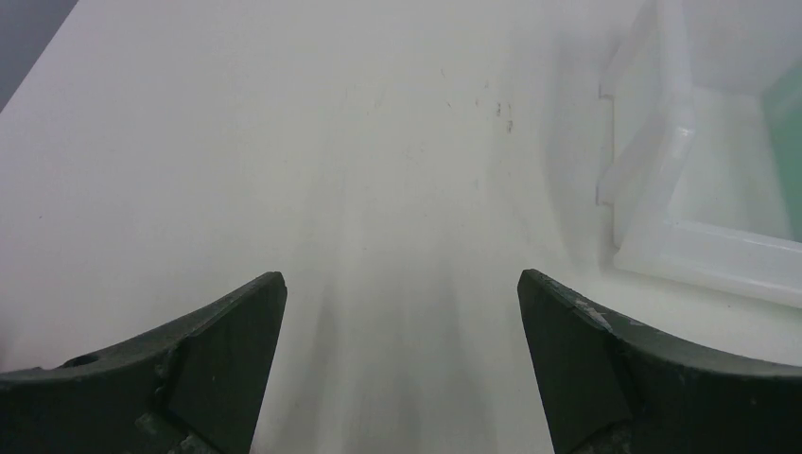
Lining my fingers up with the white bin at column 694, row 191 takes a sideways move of 177 mm right.
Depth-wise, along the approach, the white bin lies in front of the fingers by 92 mm.
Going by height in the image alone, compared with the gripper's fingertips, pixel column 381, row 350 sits lower.
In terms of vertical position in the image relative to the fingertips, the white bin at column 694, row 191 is further up.
